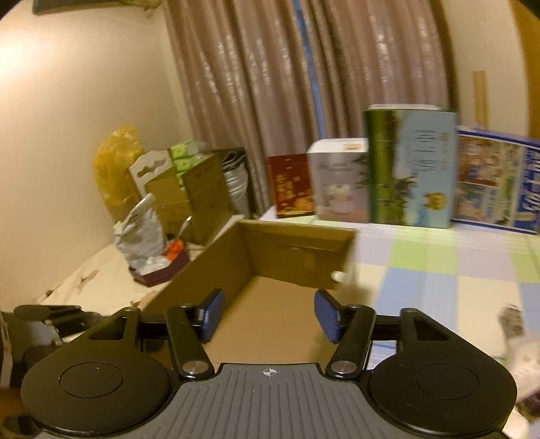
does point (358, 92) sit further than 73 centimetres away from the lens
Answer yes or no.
Yes
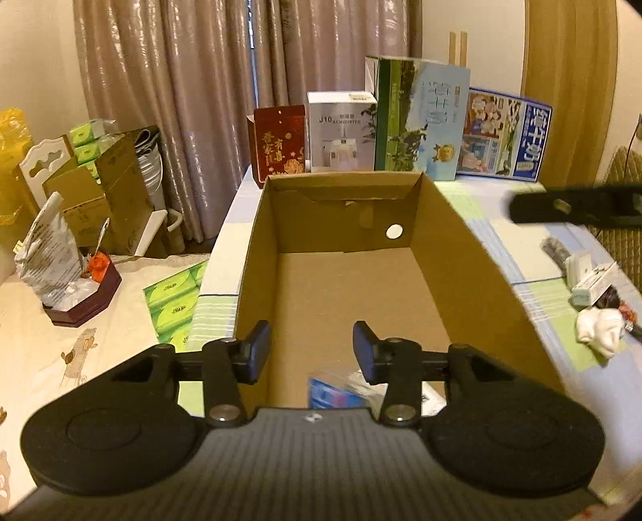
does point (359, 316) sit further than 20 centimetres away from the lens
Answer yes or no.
Yes
